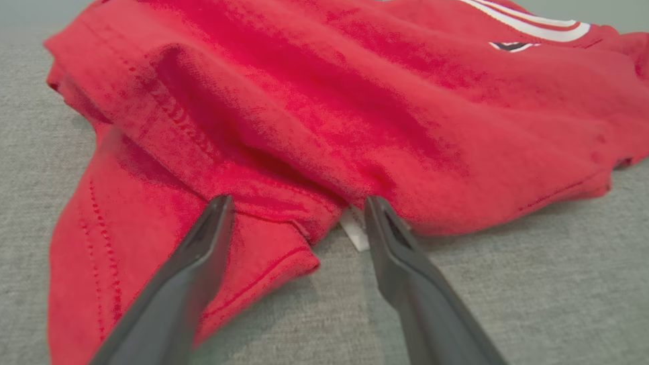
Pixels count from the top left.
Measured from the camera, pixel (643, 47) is 9.8 in away.
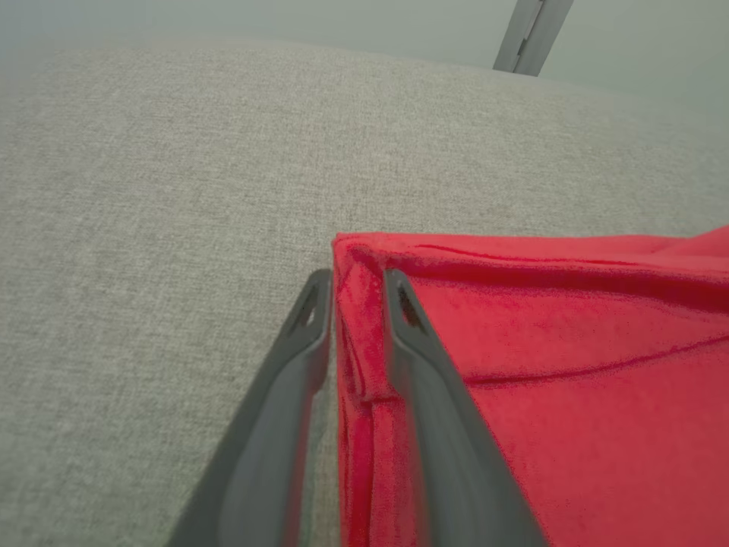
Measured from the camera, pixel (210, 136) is 7.2 in away.
